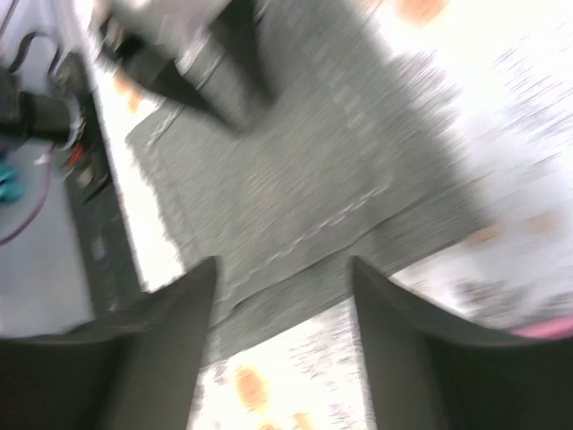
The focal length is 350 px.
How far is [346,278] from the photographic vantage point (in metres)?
0.24

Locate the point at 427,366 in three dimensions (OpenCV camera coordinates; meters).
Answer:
(0.026, 0.028, 0.065)

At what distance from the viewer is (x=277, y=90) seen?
0.27 metres

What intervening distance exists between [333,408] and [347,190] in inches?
6.18

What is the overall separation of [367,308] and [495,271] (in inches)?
4.74

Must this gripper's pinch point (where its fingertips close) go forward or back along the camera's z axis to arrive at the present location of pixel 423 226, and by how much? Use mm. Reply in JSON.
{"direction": "forward", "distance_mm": 66}

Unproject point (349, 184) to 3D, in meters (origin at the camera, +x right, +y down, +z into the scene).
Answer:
(0.043, -0.024, 0.242)

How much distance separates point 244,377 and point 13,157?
22.21 inches

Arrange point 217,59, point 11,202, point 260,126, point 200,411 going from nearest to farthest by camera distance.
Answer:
point 260,126, point 217,59, point 200,411, point 11,202

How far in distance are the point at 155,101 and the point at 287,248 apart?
22.1cm

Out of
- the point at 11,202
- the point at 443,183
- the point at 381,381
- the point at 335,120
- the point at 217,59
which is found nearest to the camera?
the point at 381,381

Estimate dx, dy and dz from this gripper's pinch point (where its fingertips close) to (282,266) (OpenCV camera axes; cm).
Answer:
(-0.2, 1.7, 12.0)

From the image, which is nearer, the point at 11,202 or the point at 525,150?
the point at 525,150

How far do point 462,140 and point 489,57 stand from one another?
47mm

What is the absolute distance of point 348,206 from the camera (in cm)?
24.3

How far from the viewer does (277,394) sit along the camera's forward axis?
0.28 m

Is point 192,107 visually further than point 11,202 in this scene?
No

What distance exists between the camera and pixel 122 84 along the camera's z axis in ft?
1.31

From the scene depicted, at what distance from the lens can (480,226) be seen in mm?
198

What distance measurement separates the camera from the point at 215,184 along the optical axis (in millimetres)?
311

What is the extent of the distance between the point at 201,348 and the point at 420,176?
0.16m

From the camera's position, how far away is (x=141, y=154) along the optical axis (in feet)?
1.24

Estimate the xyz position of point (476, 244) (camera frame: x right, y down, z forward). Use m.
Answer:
(0.108, 0.014, 0.199)

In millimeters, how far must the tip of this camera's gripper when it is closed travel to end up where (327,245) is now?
106

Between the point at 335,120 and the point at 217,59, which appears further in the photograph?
the point at 217,59

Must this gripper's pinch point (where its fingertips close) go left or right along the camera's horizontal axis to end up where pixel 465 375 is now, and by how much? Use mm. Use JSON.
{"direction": "right", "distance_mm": 28}

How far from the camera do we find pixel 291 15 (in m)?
0.27
